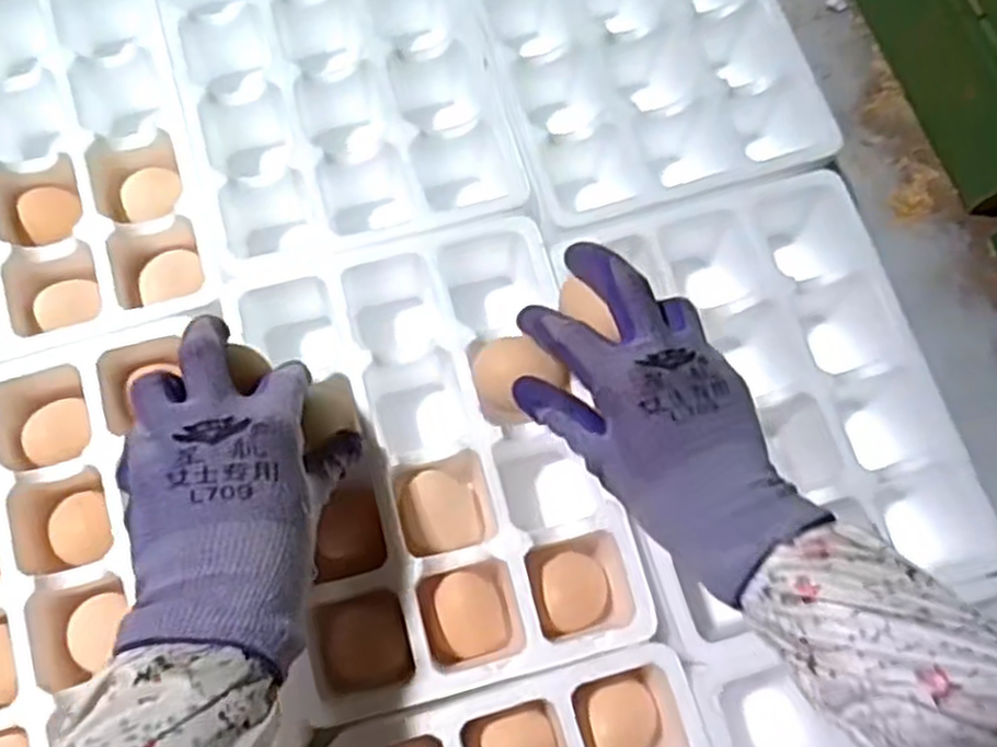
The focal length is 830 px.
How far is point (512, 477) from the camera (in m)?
0.442
